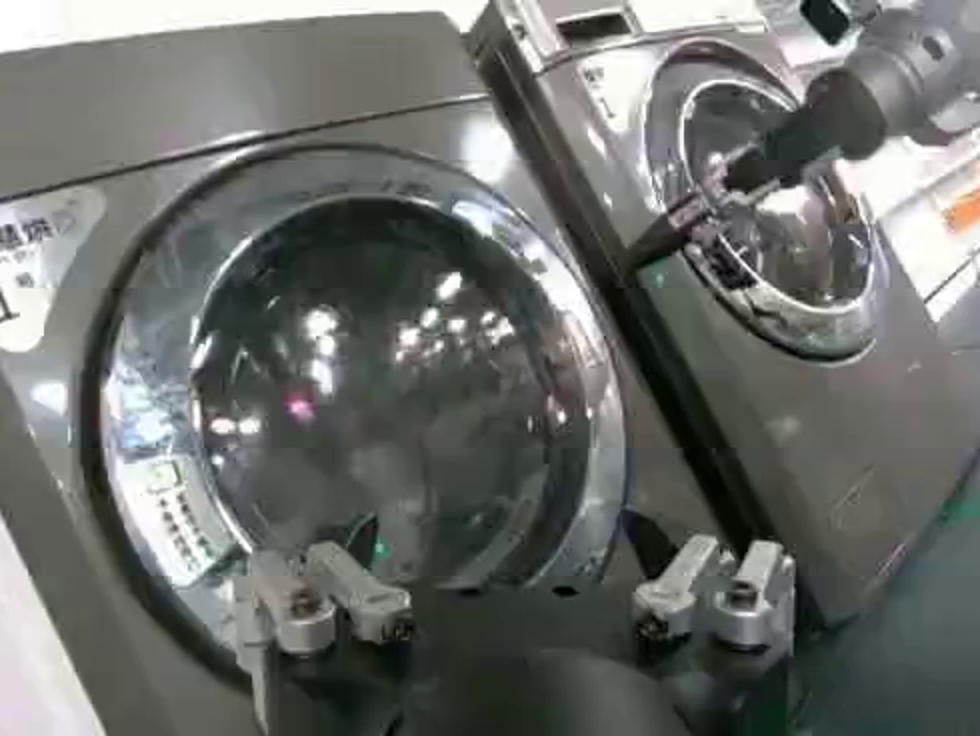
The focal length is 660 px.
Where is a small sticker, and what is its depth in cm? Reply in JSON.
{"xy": [11, 245], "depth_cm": 54.6}
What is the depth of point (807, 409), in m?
0.89
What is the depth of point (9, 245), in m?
0.55
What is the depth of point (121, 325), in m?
0.55
